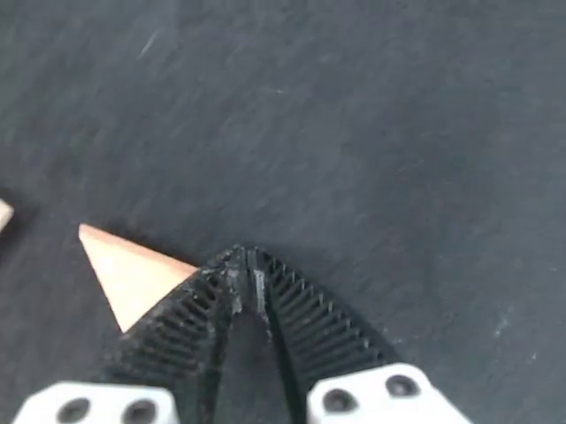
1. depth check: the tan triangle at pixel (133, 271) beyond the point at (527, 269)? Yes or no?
No
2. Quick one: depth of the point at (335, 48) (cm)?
Approximately 11.9 cm.
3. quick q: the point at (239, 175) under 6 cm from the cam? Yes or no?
No
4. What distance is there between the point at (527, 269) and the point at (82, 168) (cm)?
Close to 16.3 cm.
